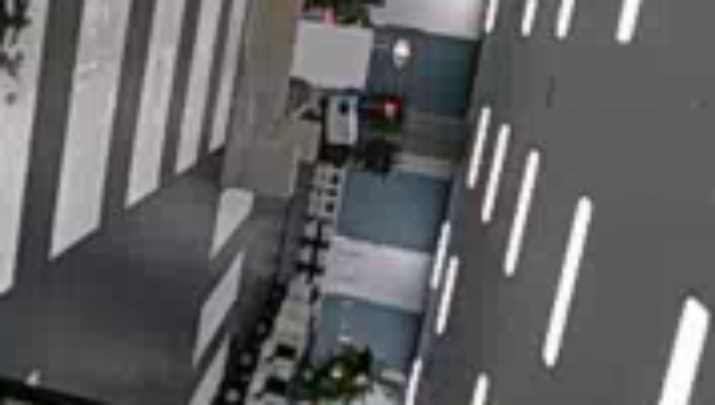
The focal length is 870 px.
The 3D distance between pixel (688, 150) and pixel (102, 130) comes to 3.01 m.
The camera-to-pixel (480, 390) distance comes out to 9.19 m.
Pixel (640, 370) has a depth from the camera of 4.88 m.
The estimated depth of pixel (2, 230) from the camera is 2.72 m.
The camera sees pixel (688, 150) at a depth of 4.76 m.
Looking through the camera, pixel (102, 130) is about 3.51 m away.
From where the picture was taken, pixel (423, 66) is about 14.65 m away.
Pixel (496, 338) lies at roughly 9.02 m from the camera.
